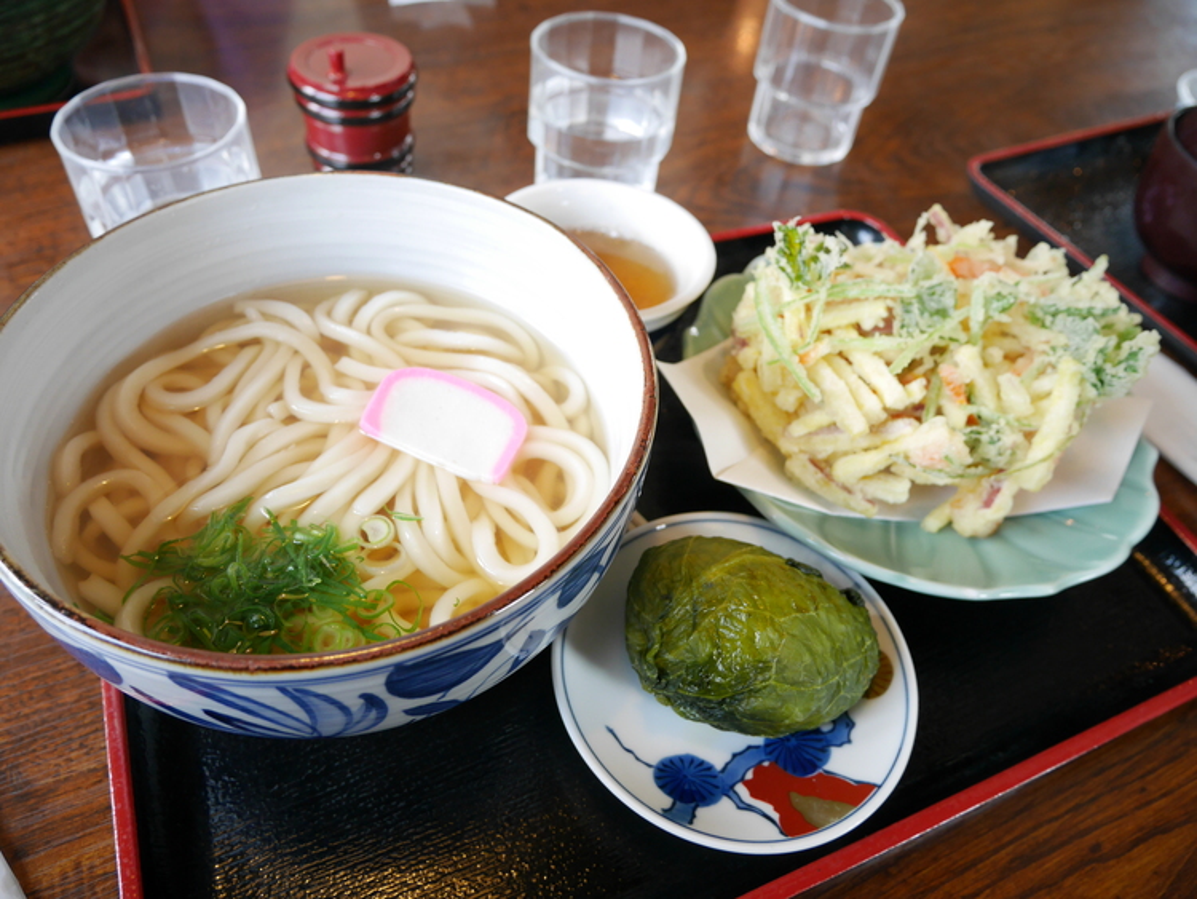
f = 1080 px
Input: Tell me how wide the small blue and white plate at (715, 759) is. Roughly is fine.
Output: Maybe 11 centimetres.
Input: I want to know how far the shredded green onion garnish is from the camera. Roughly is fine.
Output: That's 29 centimetres.
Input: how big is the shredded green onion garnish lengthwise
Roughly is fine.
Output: I'd put the shredded green onion garnish at 8 centimetres.
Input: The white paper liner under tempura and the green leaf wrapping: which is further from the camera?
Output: The white paper liner under tempura, it's more distant.
